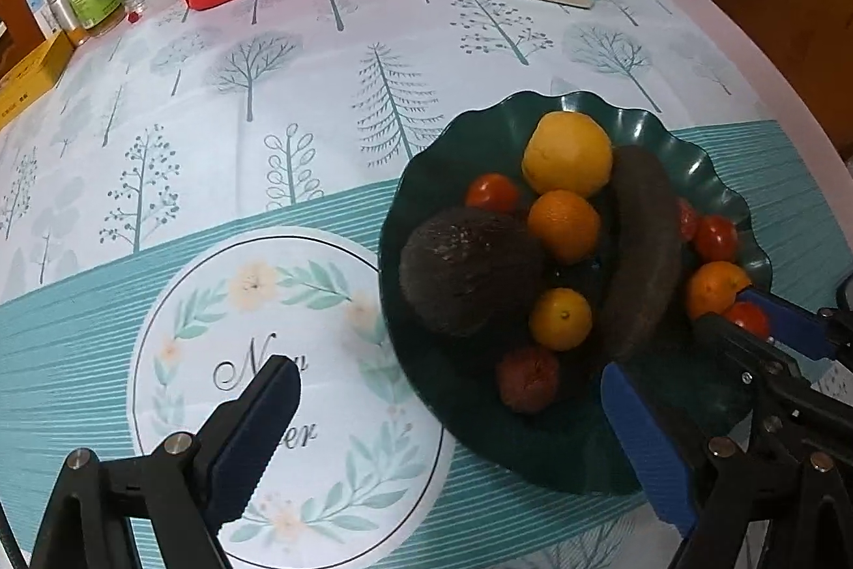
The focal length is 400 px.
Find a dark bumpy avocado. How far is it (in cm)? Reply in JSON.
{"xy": [472, 264], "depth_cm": 16.2}
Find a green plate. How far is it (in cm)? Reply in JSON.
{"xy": [565, 447], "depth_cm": 17.0}
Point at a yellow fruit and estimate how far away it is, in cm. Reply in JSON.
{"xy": [569, 150], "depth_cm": 20.2}
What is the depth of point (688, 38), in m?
0.342
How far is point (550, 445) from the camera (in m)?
0.170
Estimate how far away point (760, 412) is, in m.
0.089
